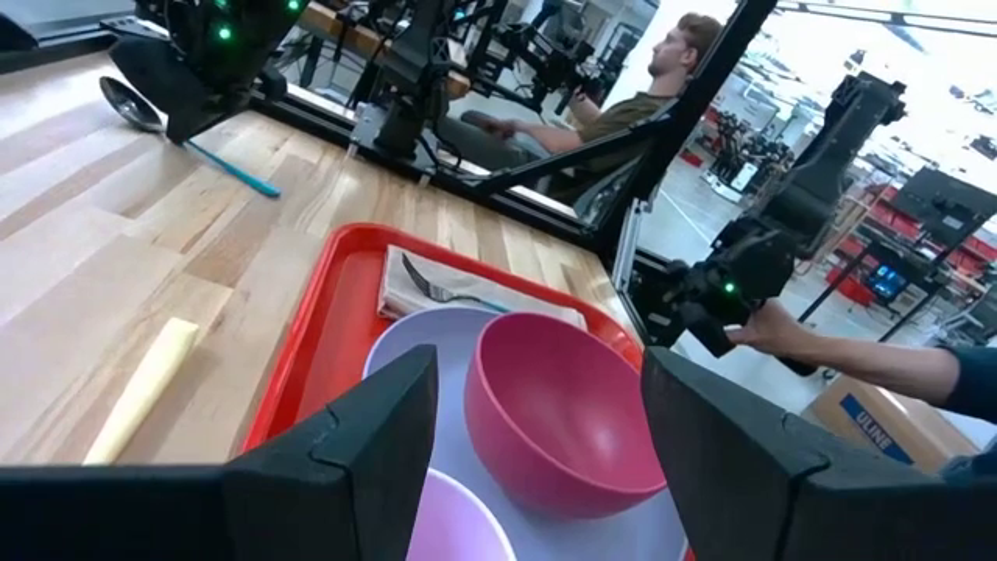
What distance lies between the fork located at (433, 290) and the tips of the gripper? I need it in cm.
39.2 centimeters away.
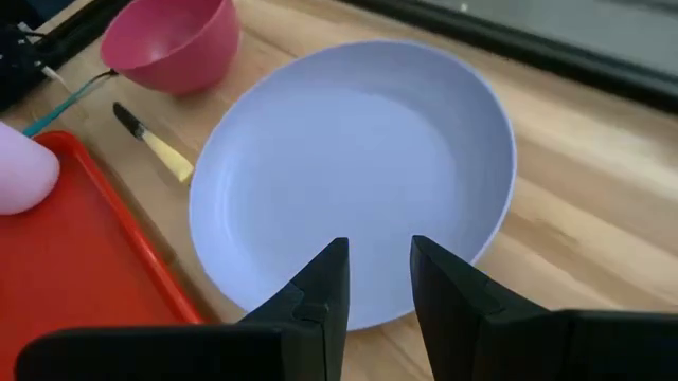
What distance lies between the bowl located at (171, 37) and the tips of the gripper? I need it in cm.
43.7 centimeters away.
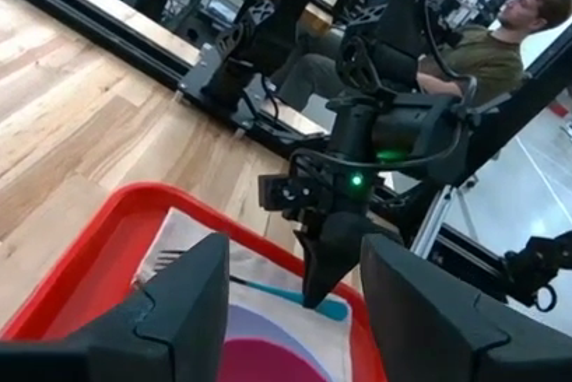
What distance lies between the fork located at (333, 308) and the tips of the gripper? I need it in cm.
42.8 centimeters away.
